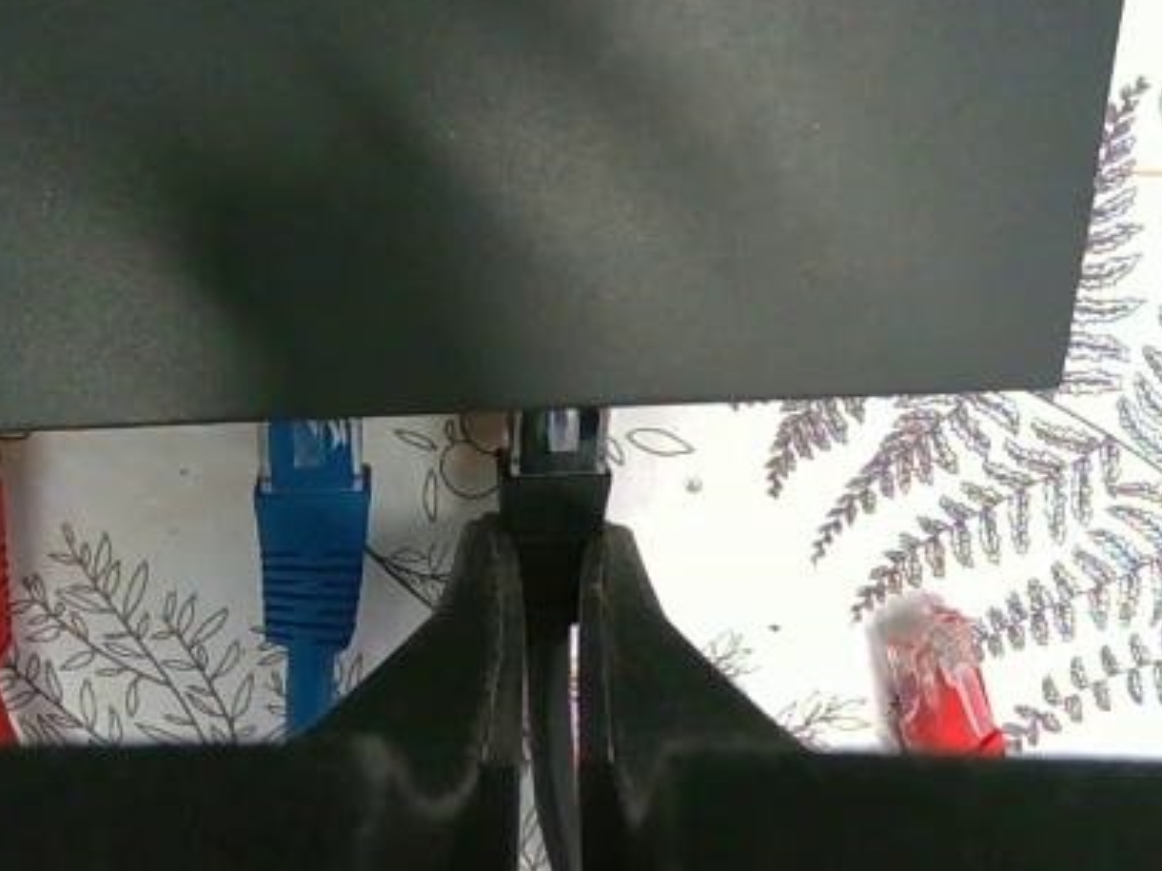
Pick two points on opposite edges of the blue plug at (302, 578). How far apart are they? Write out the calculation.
Physical size ≈ 1.2 cm
Edges: (261, 578), (361, 578)
Size in pixels = 361 − 261 = 100 px
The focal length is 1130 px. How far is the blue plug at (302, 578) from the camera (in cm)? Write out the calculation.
Depth = focal length × physical size / size in pixels = 1130 × 1.2 / 100 = 13.6 cm
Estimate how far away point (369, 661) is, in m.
0.156
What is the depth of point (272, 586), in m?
0.142
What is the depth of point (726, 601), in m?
0.162
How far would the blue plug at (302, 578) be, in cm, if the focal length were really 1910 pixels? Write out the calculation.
Depth = focal length × physical size / size in pixels = 1910 × 1.2 / 100 = 22.9 cm
